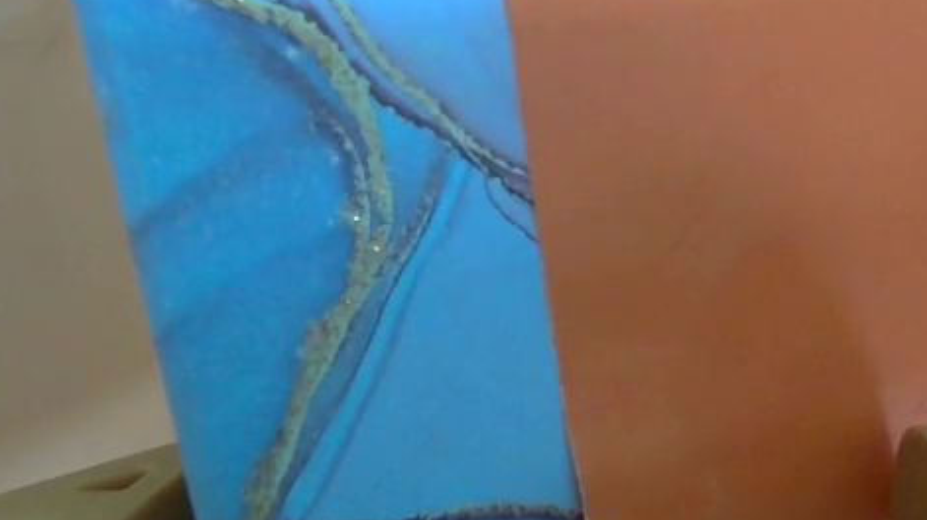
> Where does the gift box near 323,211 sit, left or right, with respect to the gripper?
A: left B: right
A: left
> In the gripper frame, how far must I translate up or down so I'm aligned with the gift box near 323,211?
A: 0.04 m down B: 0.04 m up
B: 0.04 m up
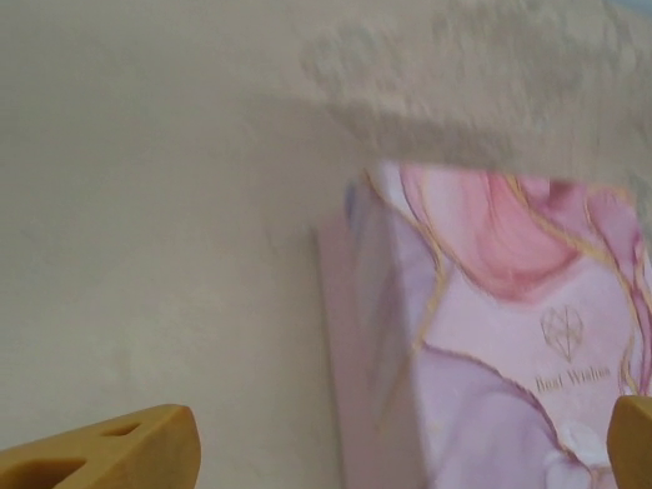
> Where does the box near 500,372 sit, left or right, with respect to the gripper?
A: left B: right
B: right
